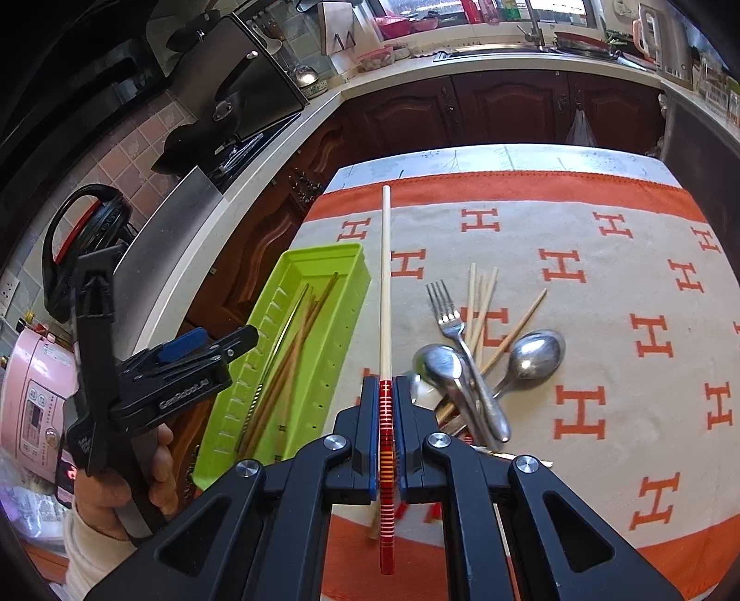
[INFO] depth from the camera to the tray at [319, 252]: 32.3 centimetres
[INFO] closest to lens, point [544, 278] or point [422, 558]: point [422, 558]
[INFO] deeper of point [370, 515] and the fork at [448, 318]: the fork at [448, 318]
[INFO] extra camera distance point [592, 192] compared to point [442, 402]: 6.6 centimetres
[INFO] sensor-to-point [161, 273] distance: 34.6 centimetres
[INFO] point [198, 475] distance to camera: 21.8 centimetres
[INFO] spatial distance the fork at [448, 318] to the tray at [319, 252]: 16.8 centimetres
